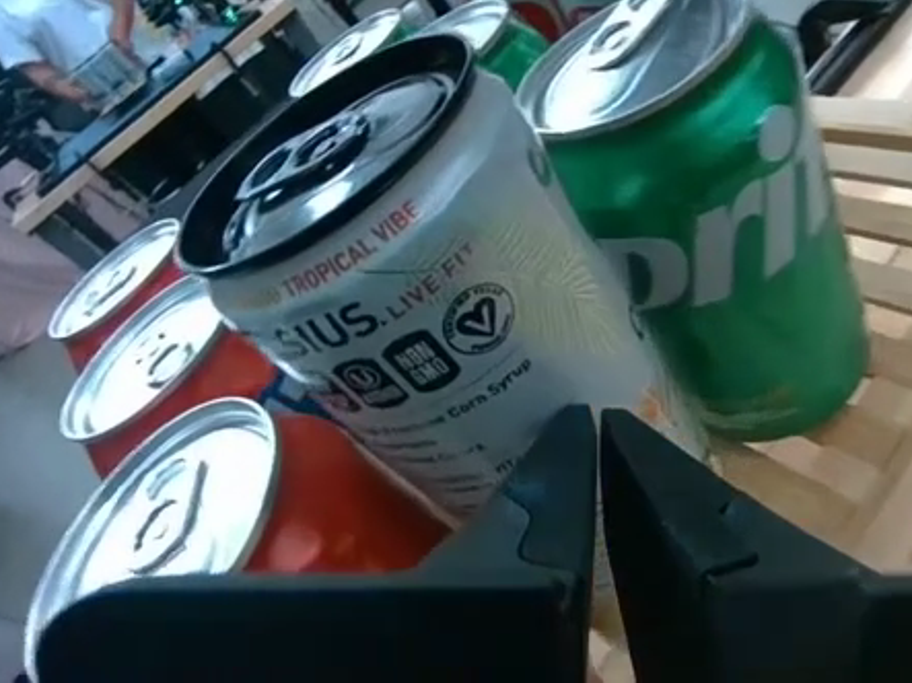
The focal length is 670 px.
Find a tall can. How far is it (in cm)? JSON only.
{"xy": [398, 262], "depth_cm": 9.4}
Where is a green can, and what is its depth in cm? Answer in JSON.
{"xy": [663, 95], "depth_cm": 12.6}
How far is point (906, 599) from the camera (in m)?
0.034
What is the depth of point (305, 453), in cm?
11.6
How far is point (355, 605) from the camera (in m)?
0.034
